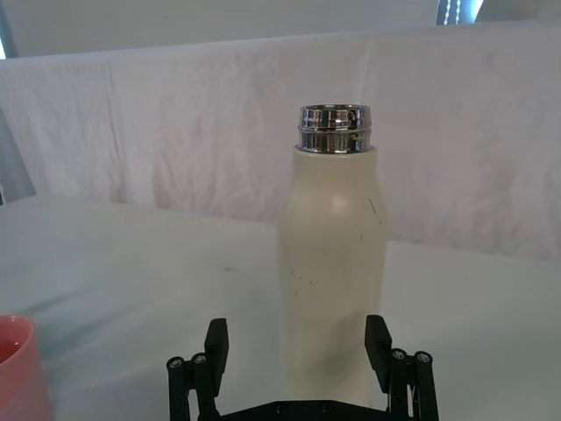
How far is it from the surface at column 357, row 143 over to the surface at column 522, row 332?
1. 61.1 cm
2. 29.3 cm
2
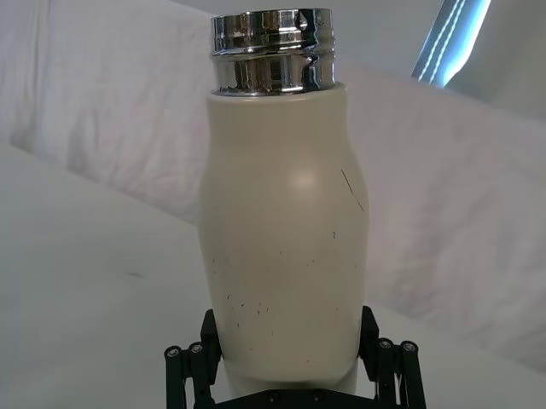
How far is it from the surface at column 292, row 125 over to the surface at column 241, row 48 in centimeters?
2.7 cm.
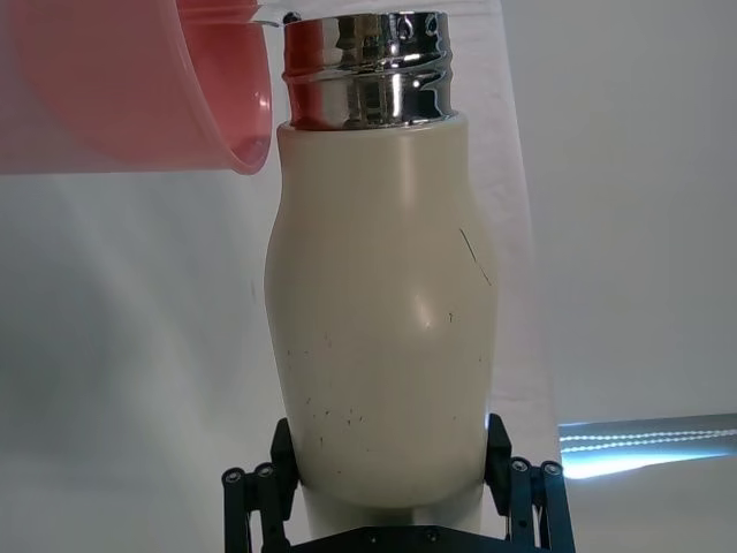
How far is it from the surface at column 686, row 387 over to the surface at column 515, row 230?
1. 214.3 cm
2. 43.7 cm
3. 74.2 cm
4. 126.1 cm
2
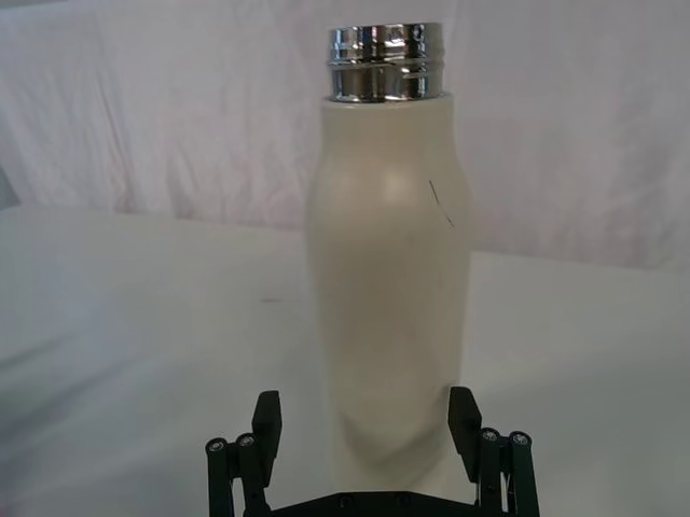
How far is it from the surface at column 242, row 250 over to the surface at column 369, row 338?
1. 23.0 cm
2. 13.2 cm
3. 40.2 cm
3
